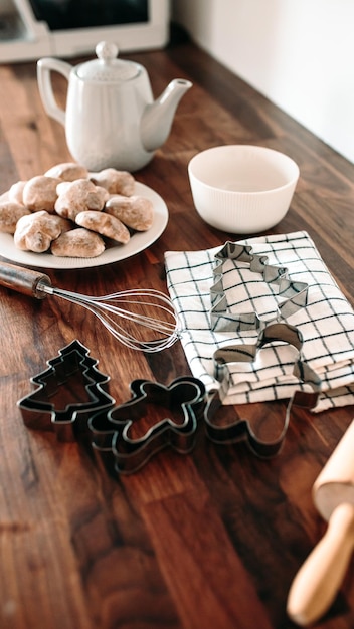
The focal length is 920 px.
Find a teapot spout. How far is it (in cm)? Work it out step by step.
Position in the image: (162, 115)
Opposite edges: (145, 149), (181, 78)
Span in pixels = √((181 - 145)² + (149 - 78)²) = 80 px
True span ≈ 9.7 cm
Depth = focal length × true span / span in pixels = 920 × 9.7 / 80 = 111.5 cm
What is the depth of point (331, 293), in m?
0.939
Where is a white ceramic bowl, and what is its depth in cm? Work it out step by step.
Position in the image: (242, 187)
Opposite edges: (190, 185), (294, 189)
Span in pixels = √((294 - 190)² + (189 - 185)²) = 104 px
True span ≈ 12.1 cm
Depth = focal length × true span / span in pixels = 920 × 12.1 / 104 = 107.0 cm
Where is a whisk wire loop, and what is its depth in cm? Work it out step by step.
Position in the image: (129, 315)
Opposite edges: (37, 285), (179, 331)
Span in pixels = √((179 - 37)² + (331 - 285)²) = 149 px
True span ≈ 15.4 cm
Depth = focal length × true span / span in pixels = 920 × 15.4 / 149 = 95.1 cm
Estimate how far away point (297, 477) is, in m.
0.813
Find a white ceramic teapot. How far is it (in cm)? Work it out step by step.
Position in the image: (110, 111)
Opposite edges: (37, 70), (166, 139)
Span in pixels = √((166 - 37)² + (139 - 70)²) = 146 px
True span ≈ 17.7 cm
Depth = focal length × true span / span in pixels = 920 × 17.7 / 146 = 111.5 cm
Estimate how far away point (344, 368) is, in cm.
87.7
